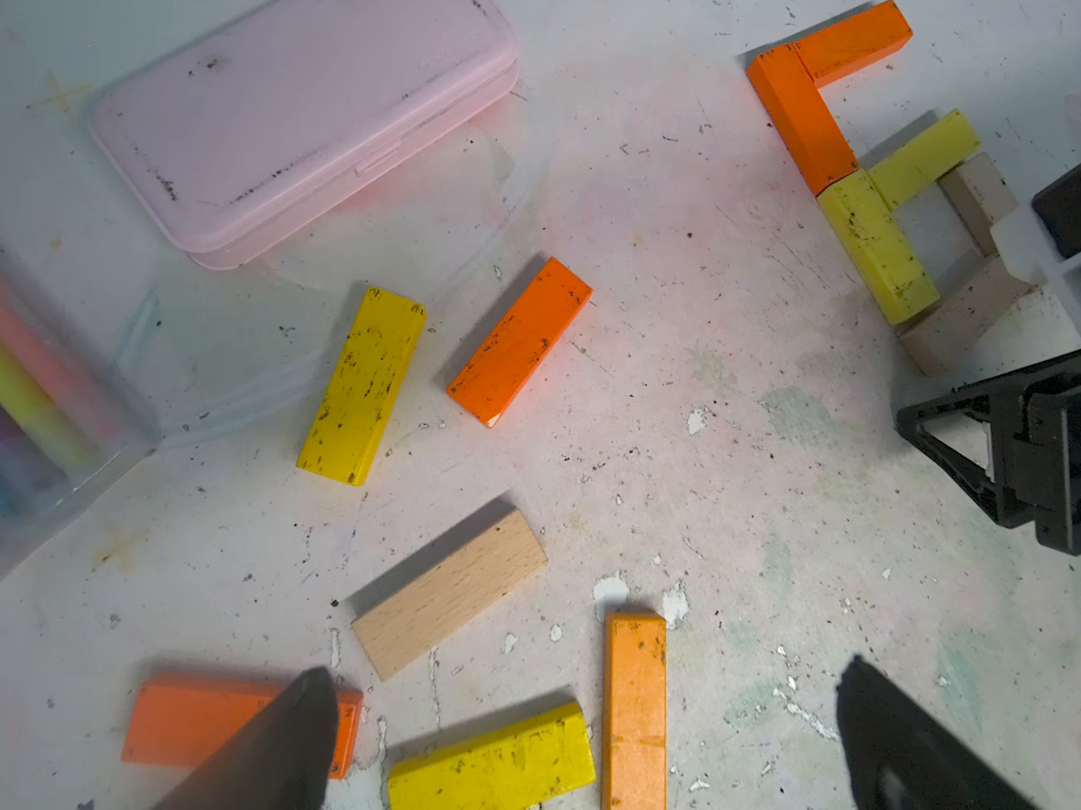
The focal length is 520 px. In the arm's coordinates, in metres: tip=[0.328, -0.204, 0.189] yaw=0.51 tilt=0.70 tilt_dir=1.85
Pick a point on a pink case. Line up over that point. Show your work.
Pink case: at (310, 99)
Going straight down, the gripper lands at: (523, 564)
Error right in the image ≈ -0.108 m
Error up in the image ≈ 0.207 m
Image right, in the arm's axes = (cos(yaw), sin(yaw)) = (cos(0.51), sin(0.51)) = (0.873, 0.488)
Image up, in the arm's axes = (-sin(yaw), cos(yaw)) = (-0.488, 0.873)
Move = error right × image right + error up × image up = -0.108 × (0.873, 0.488) + 0.207 × (-0.488, 0.873) = (-0.195, 0.128) m
New position = tip + move = (0.328, -0.204) + (-0.195, 0.128) = (0.133, -0.076) m
Length of the move = √((-0.195)² + 0.128²) = 0.233 m
Lined up before moving (within 0.02 m)? 0.233 ≥ 0.02, so no
